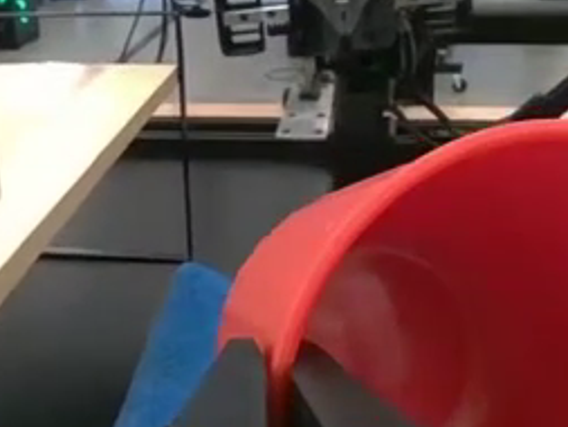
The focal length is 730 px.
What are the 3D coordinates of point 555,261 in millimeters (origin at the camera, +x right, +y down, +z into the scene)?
(52, 10, 146)

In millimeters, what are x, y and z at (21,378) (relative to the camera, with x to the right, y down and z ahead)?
(-158, 99, 416)

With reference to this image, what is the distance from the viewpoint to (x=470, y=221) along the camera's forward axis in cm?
14.8

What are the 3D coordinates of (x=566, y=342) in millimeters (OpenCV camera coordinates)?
(56, 26, 151)

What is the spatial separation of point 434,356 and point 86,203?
51.6 centimetres

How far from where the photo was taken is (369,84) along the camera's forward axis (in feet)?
2.338

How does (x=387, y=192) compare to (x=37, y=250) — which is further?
(x=37, y=250)

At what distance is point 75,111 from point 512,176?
0.322 m

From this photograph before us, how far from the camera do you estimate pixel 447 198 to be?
0.467 feet

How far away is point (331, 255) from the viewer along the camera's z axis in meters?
0.097

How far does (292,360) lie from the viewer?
95mm

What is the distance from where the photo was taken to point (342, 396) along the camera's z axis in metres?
0.085

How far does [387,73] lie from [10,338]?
1.395 ft

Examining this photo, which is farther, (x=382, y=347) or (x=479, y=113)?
(x=479, y=113)

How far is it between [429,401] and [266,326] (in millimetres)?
80

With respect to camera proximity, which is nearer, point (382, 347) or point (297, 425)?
point (297, 425)

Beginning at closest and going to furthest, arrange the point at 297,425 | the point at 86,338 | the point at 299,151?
the point at 297,425 < the point at 86,338 < the point at 299,151

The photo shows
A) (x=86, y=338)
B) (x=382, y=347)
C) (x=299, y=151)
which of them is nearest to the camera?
(x=382, y=347)

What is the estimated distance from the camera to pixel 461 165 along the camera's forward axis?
13.0cm

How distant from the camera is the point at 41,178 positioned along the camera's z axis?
31.5cm

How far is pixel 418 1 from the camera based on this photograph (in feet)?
1.780

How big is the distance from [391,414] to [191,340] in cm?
37.0

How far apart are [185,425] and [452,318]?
4.09 inches
